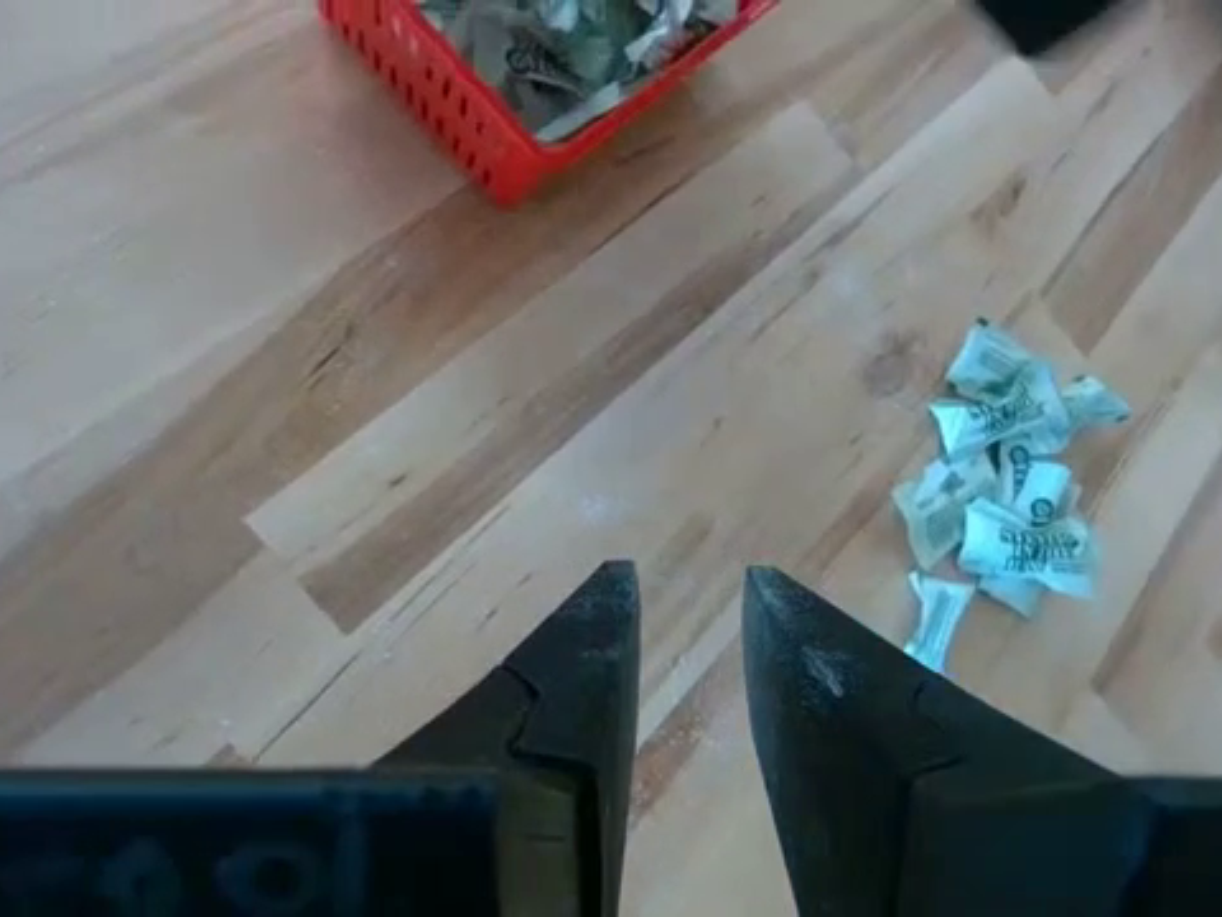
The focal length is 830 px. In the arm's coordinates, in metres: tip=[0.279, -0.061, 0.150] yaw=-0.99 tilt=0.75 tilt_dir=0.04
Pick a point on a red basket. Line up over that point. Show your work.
Red basket: at (456, 105)
Going straight down, the gripper lands at: (435, 660)
Gap right in the image ~ -0.013 m (measured parallel to the ground, though from here the point appears right of the landing spot)
Gap up in the image ~ 0.158 m
Image right, in the arm's axes = (cos(yaw), sin(yaw)) = (cos(-0.99), sin(-0.99)) = (0.549, -0.836)
Image up, in the arm's axes = (-sin(yaw), cos(yaw)) = (0.836, 0.549)
Move = gap right * image right + gap up * image up = -0.013 * (0.549, -0.836) + 0.158 * (0.836, 0.549) = (0.125, 0.098) m
Target = tip + move = (0.279, -0.061) + (0.125, 0.098) = (0.404, 0.037) m
Distance to move = sqrt(0.125**2 + 0.098**2) = 0.159 m
Already lined up (within 0.02 m)? 0.159 >= 0.02, so no
